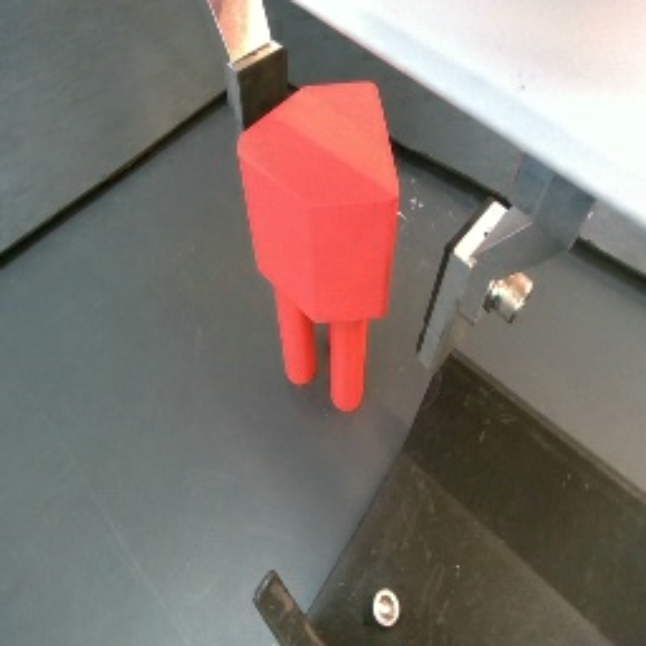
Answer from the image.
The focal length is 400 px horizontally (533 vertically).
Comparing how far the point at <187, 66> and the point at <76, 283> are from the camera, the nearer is the point at <76, 283>.
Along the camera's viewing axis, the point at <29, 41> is 25.6 centimetres out.
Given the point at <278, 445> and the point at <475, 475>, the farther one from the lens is the point at <278, 445>.
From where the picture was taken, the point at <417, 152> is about 27.8 centimetres away.
